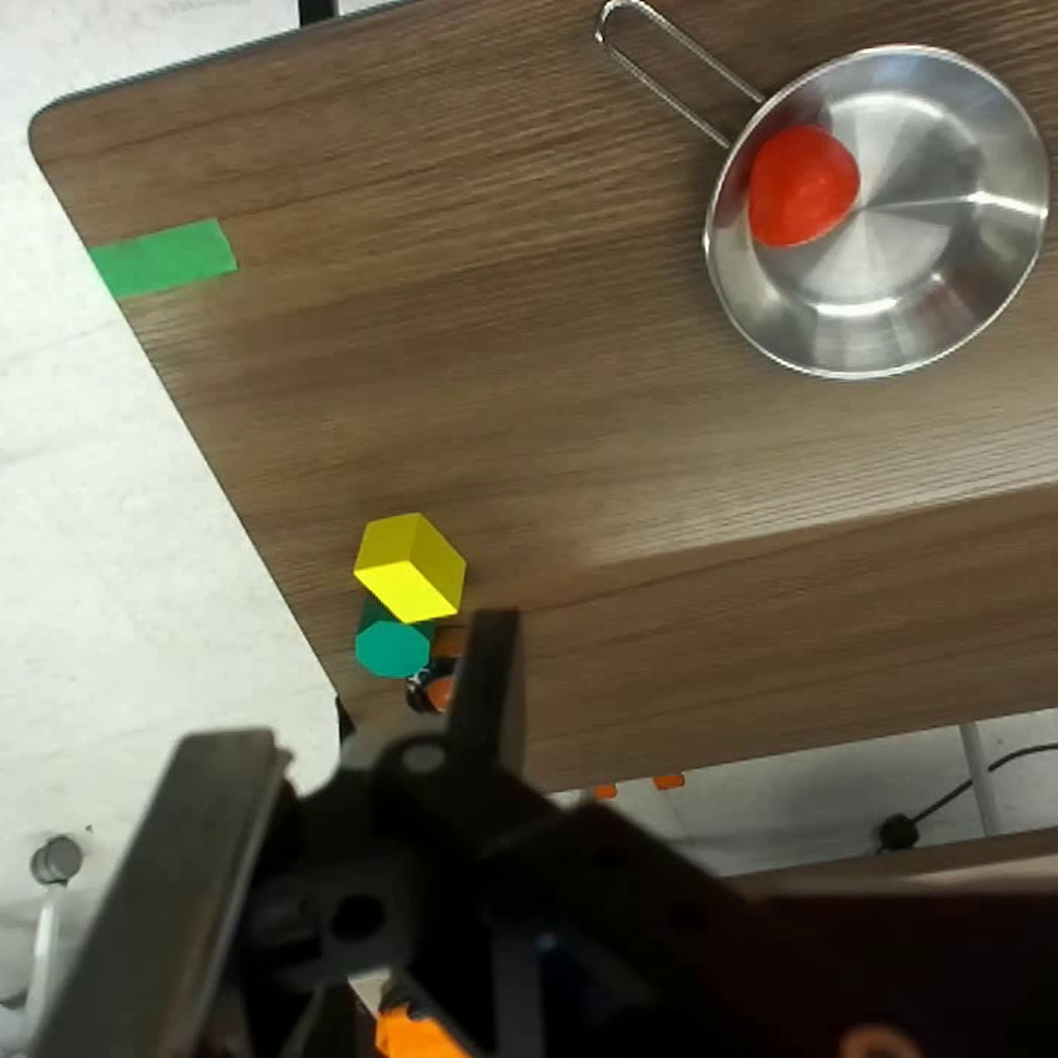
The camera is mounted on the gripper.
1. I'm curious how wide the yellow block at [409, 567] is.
I'd put it at 4.3 cm.
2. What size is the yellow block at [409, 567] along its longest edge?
I make the yellow block at [409, 567] about 6.2 cm.
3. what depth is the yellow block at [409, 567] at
Roughly 51.0 cm.
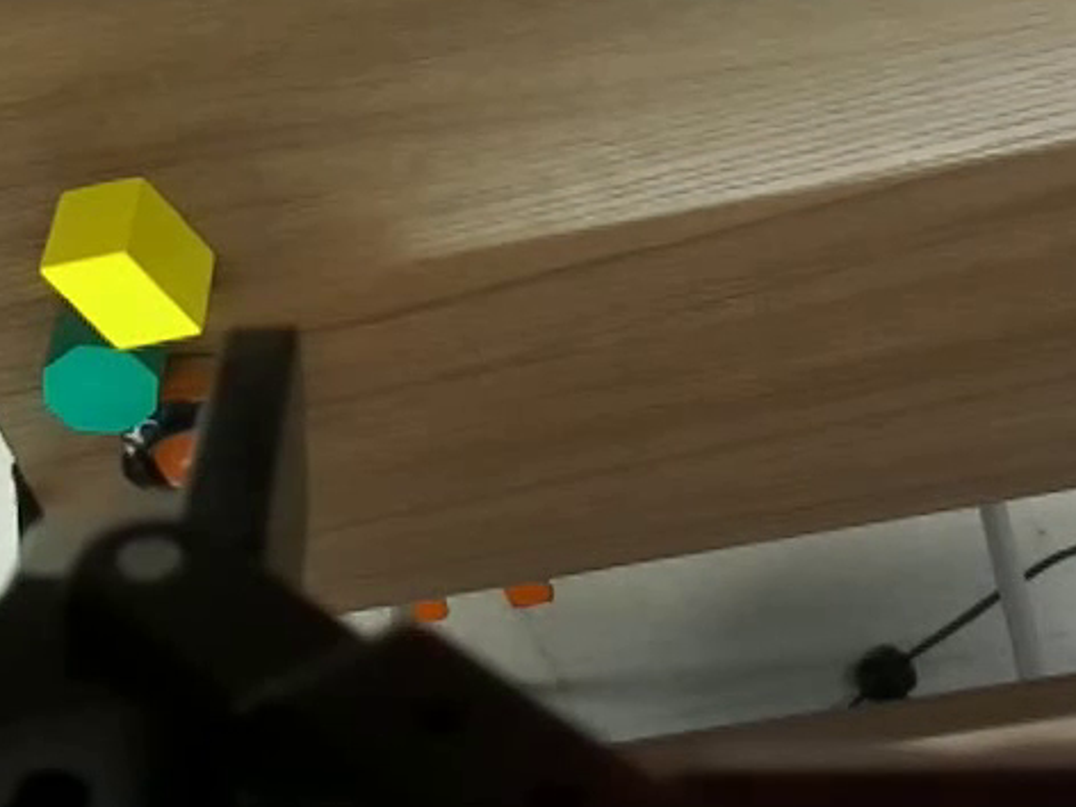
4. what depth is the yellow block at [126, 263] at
Roughly 51.0 cm.
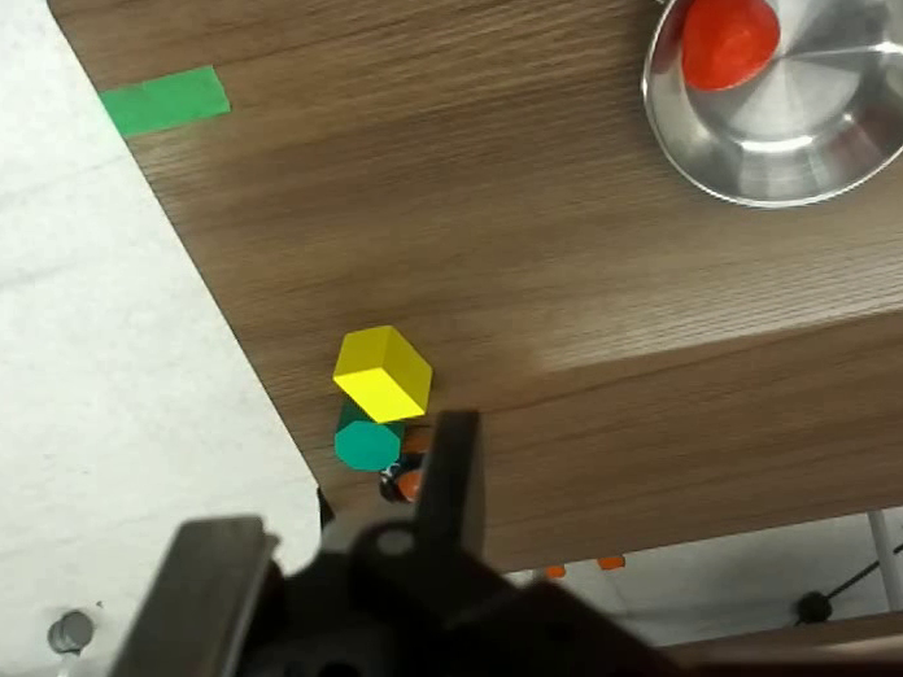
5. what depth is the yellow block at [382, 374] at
Roughly 51.0 cm.
